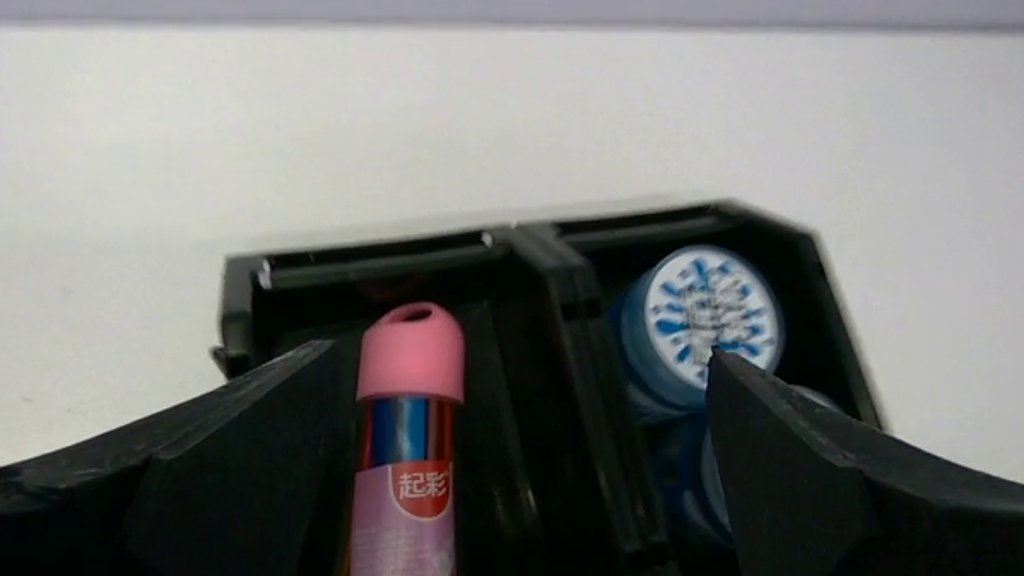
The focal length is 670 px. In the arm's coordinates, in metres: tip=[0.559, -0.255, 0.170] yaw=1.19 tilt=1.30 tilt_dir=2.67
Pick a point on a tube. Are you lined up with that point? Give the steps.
Tube: at (409, 496)
Spot straight below the gripper: (431, 446)
Error right in the image ≈ -0.006 m
Error up in the image ≈ -0.019 m
Image right, in the arm's axes = (cos(yaw), sin(yaw)) = (cos(1.19), sin(1.19)) = (0.372, 0.928)
Image up, in the arm's axes = (-sin(yaw), cos(yaw)) = (-0.928, 0.372)
Move = error right × image right + error up × image up = -0.006 × (0.372, 0.928) + (-0.019) × (-0.928, 0.372) = (0.015, -0.013) m
Goal = tip + move = (0.559, -0.255) + (0.015, -0.013) = (0.574, -0.268) m
Distance to move = √(0.015² + (-0.013)²) = 0.01985 m
Lined up (within 0.02 m)? 0.01985 < 0.02, so yes
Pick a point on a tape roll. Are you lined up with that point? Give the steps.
Tape roll: at (701, 313)
Spot straight below the gripper: (431, 446)
Error right in the image ≈ 0.101 m
Error up in the image ≈ 0.054 m
Image right, in the arm's axes = (cos(yaw), sin(yaw)) = (cos(1.19), sin(1.19)) = (0.372, 0.928)
Image up, in the arm's axes = (-sin(yaw), cos(yaw)) = (-0.928, 0.372)
Move = error right × image right + error up × image up = 0.101 × (0.372, 0.928) + 0.054 × (-0.928, 0.372) = (-0.013, 0.114) m
Goal = tip + move = (0.559, -0.255) + (-0.013, 0.114) = (0.546, -0.141) m
Distance to move = √((-0.013)² + 0.114²) = 0.115 m
Lined up (within 0.02 m)? 0.115 ≥ 0.02, so no
